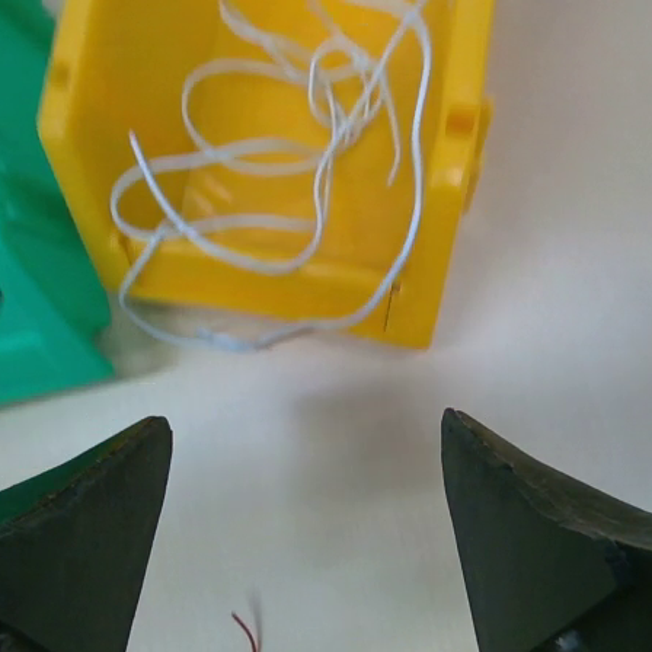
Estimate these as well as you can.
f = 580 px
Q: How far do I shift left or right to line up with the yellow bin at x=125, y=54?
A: 5.5 cm left
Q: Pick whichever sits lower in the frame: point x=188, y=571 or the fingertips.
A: point x=188, y=571
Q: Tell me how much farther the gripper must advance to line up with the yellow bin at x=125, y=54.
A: around 10.1 cm
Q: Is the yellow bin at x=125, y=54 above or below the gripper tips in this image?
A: above
